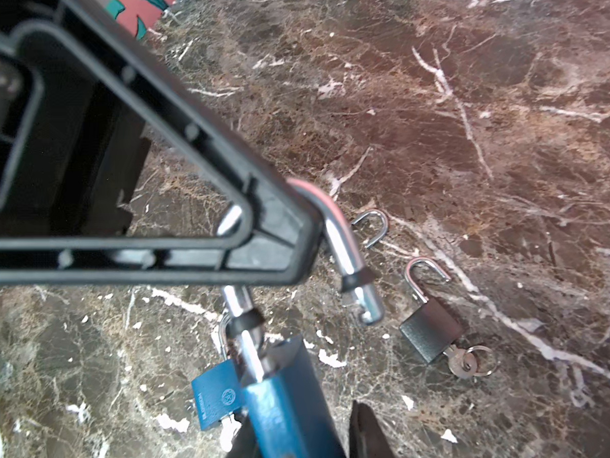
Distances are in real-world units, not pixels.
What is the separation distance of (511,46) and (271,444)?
37.4 centimetres

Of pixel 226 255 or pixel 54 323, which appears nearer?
pixel 226 255

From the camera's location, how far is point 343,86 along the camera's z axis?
0.367 metres

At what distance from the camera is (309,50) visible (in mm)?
413

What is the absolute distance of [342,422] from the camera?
23.1 cm

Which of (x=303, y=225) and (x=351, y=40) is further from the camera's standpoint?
(x=351, y=40)

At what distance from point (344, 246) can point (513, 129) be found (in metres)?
0.277

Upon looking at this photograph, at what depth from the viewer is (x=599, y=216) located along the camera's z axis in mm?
232

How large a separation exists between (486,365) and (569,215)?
116mm

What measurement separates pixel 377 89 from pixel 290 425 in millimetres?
334

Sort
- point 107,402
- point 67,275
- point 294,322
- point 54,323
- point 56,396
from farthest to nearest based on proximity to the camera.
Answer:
point 54,323, point 56,396, point 107,402, point 294,322, point 67,275

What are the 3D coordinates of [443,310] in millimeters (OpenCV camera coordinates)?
(93, 51, 230)

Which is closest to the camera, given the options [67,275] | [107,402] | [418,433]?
[67,275]

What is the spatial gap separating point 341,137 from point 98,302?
291 mm

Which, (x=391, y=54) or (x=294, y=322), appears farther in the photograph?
(x=391, y=54)

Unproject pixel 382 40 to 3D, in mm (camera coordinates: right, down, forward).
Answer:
(86, -195, 378)

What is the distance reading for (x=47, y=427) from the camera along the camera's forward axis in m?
0.306

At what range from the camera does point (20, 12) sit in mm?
65

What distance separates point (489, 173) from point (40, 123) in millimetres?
284

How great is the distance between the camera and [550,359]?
0.208 meters

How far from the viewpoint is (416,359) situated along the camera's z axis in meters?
0.232

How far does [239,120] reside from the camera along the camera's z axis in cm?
39.9

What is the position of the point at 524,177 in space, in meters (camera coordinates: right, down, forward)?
(0.168, -0.037, 0.260)
